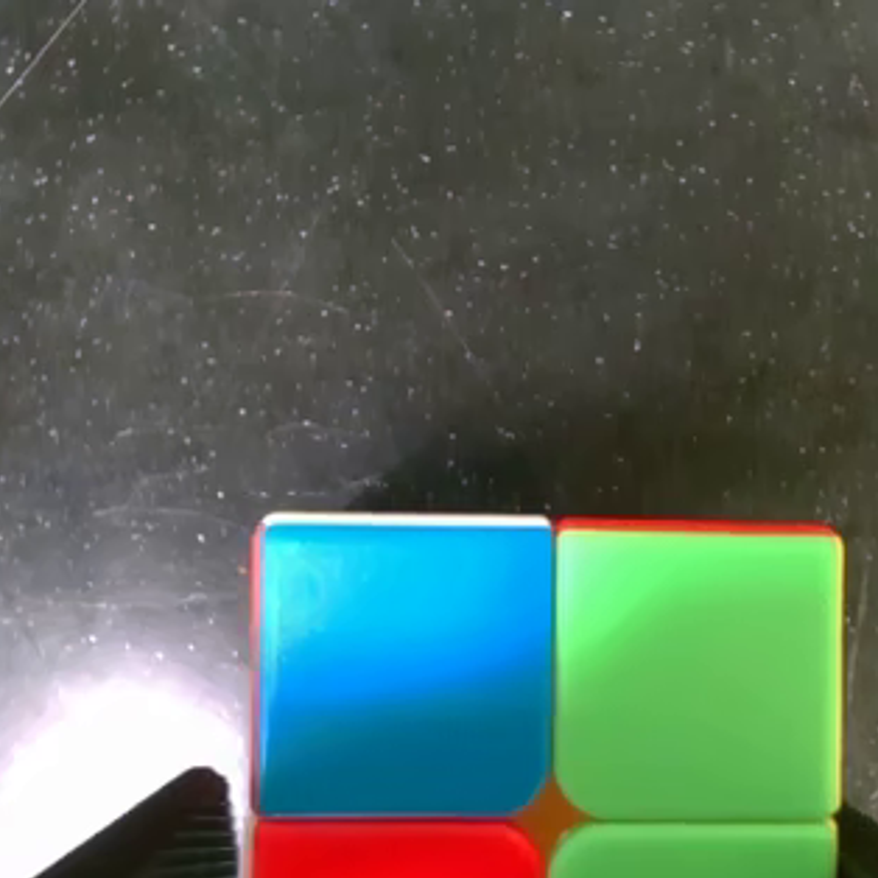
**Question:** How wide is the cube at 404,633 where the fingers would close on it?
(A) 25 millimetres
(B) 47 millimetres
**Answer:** (A)

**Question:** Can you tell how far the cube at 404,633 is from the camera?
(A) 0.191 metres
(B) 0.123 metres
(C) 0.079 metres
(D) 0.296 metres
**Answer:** (C)

